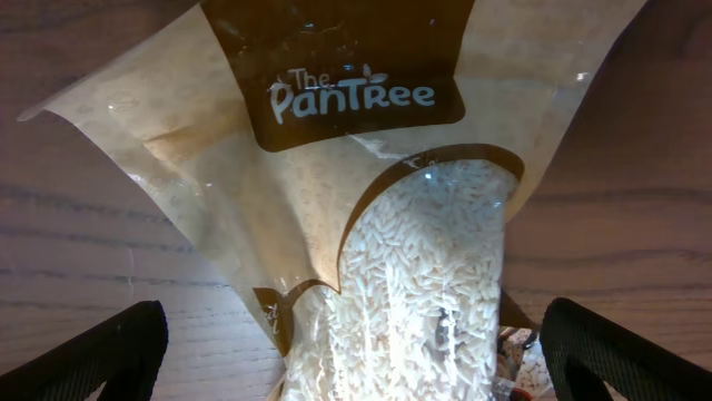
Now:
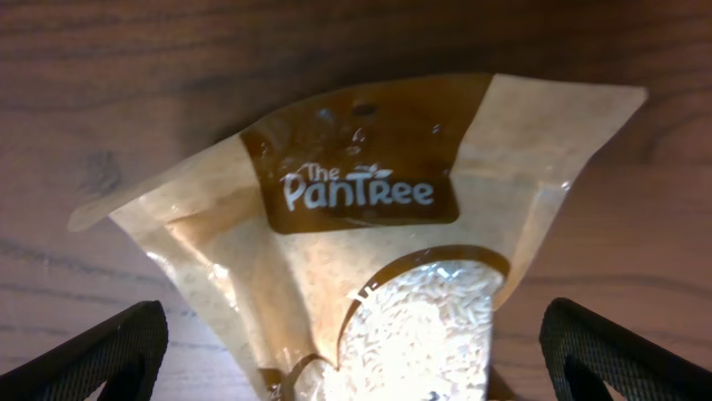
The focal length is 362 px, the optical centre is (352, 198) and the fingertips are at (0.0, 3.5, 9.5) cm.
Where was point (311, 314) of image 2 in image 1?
[307, 236]
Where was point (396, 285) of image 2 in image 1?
[397, 193]
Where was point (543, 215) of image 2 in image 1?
[560, 114]
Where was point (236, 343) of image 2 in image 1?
[230, 268]
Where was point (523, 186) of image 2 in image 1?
[537, 82]
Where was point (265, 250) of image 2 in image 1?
[254, 168]
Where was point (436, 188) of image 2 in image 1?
[438, 89]
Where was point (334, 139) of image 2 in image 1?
[321, 42]
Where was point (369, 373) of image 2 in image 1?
[373, 293]
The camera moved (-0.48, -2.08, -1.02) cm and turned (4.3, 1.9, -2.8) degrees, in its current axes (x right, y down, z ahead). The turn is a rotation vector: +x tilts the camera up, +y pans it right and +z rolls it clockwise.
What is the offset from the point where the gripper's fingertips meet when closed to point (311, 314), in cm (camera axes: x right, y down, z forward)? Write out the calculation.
In image 1: (307, 236)
Lens distortion: small
With the camera's turn undone = (307, 236) rotated by (-4.3, -1.9, 2.8) degrees = (292, 261)
Shift in y = 261 - 314 = -53 px
Pixels from centre = 261 - 198 = 63 px
Depth = (focal length * move down - pixels from centre * move ahead) / shift = (362 * (-2.08) - 63 * (-1.02)) / (-53) = (-752.96 - (-64.26)) / (-53) = -688.7 / (-53) = 13.0 cm
Right of the camera = (x - centre x) * depth / focal length = (311 - 352) * 13.0 / 362 = -1.5 cm
Down from the camera = (y - centre y) * depth / focal length = (314 - 198) * 13.0 / 362 = 4.2 cm
Offset = (right, down, depth) - fingertips = (-1.5, 4.2, 13.0) - (0.0, 3.5, 9.5) = (-1.5, 0.7, 3.5) cm
Between the fingers? no
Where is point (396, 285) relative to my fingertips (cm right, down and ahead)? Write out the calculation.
In image 1: (397, 193)
Lens distortion: small
With the camera's turn undone = (397, 193) rotated by (-4.3, -1.9, 2.8) degrees = (384, 222)
Shift in y = 222 - 285 = -63 px
Pixels from centre = 222 - 198 = 24 px
Depth = (focal length * move down - pixels from centre * move ahead) / shift = (362 * (-2.08) - 24 * (-1.02)) / (-63) = (-752.96 - (-24.48)) / (-63) = -728.48 / (-63) = 11.6 cm
Right of the camera = (x - centre x) * depth / focal length = (396 - 352) * 11.6 / 362 = 1.4 cm
Down from the camera = (y - centre y) * depth / focal length = (285 - 198) * 11.6 / 362 = 2.8 cm
Offset = (right, down, depth) - fingertips = (1.4, 2.8, 11.6) - (0.0, 3.5, 9.5) = (1.4, -0.7, 2.1) cm
Between the fingers? no
